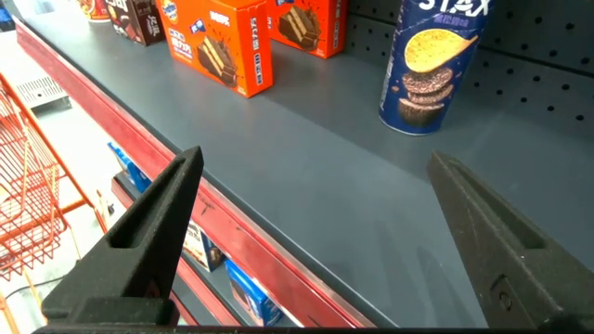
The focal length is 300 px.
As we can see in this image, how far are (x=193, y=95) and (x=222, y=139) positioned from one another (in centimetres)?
10.1

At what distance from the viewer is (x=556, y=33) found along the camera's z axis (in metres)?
0.32

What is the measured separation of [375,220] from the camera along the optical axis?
262 millimetres

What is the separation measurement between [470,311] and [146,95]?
41.0 cm

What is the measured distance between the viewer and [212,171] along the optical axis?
0.986ft

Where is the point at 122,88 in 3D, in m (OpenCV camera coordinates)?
(-0.230, -0.102, 0.404)

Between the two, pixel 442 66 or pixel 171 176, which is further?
pixel 442 66

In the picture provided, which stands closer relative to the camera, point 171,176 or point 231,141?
point 171,176

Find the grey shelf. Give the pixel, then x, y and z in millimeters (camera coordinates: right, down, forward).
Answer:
(324, 213), at (23, 42, 266)

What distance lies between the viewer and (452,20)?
256mm

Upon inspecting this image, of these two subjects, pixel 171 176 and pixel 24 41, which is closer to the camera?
pixel 171 176

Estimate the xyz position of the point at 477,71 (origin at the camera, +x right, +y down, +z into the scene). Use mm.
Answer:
(223, -116, 380)

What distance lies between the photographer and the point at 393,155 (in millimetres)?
317

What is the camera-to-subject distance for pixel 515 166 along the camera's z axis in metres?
0.31

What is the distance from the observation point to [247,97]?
1.275ft

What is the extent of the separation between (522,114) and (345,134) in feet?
0.73

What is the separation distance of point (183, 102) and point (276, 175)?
0.17 meters

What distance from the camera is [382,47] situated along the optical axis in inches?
17.31
